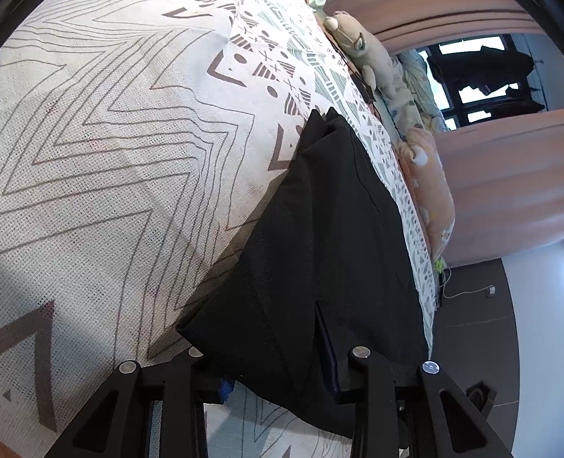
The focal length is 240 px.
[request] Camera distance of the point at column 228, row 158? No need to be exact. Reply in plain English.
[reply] 5 in.
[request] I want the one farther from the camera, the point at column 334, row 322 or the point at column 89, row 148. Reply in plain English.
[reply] Probably the point at column 334, row 322.
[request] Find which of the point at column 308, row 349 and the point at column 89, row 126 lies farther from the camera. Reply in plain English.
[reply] I think the point at column 308, row 349.
